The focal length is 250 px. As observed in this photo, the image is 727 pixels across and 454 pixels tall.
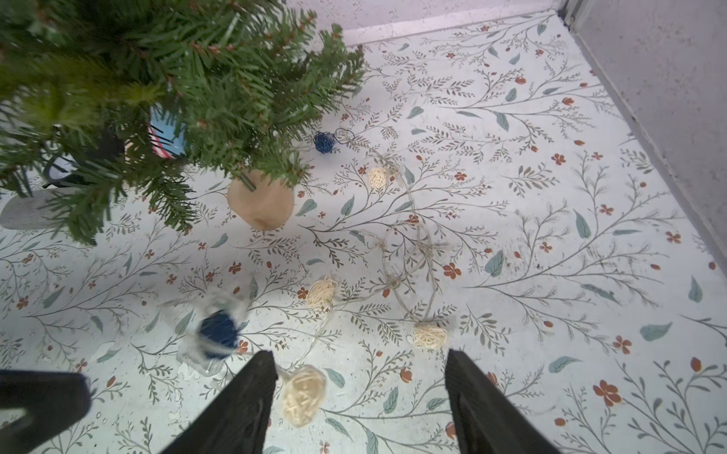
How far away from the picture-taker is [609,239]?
0.287m

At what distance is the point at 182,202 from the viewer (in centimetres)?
25.1

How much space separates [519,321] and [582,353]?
0.189ft

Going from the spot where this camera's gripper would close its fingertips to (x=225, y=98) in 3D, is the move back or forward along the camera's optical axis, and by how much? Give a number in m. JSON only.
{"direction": "forward", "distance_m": 0.068}

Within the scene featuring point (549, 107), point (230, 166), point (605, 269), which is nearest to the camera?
point (230, 166)

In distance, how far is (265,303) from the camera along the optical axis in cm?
31.7

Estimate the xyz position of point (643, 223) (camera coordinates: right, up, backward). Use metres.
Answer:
(0.322, -0.001, -0.288)

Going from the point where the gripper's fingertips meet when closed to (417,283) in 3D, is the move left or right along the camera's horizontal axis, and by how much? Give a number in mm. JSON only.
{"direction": "right", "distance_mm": 67}

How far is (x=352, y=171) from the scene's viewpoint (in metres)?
0.383

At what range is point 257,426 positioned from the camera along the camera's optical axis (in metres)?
0.082

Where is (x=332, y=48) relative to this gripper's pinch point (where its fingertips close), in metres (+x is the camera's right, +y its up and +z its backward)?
(-0.021, 0.170, -0.092)

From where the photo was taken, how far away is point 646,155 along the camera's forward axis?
322 mm

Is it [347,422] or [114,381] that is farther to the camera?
[114,381]

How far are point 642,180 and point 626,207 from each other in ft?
0.150

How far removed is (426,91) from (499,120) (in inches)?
4.99

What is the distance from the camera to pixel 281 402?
10.58 inches

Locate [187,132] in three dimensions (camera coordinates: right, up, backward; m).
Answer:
(-0.110, 0.053, -0.161)

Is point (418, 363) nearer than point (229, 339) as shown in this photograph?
Yes

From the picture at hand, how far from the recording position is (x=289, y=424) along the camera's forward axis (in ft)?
0.853

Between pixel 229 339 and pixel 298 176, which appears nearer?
pixel 298 176

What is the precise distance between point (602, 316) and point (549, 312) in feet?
0.159

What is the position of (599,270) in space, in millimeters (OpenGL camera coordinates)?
(260, -48, -275)

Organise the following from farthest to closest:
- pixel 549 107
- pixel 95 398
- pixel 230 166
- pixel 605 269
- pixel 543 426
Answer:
pixel 549 107 → pixel 95 398 → pixel 605 269 → pixel 543 426 → pixel 230 166

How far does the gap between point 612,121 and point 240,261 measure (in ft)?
1.785

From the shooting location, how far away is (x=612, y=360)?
242 millimetres

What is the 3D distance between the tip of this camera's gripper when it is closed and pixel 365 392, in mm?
201

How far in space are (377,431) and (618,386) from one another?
22.8 centimetres
